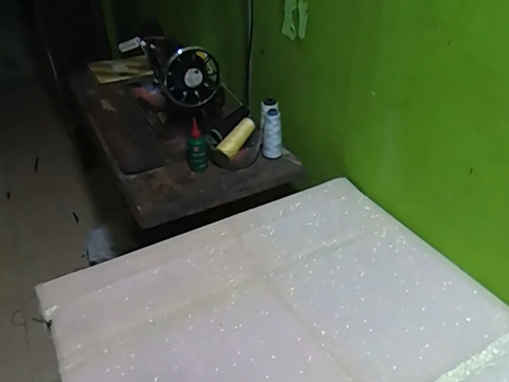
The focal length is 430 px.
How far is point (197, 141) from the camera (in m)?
0.923
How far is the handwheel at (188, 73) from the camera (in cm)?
96.4
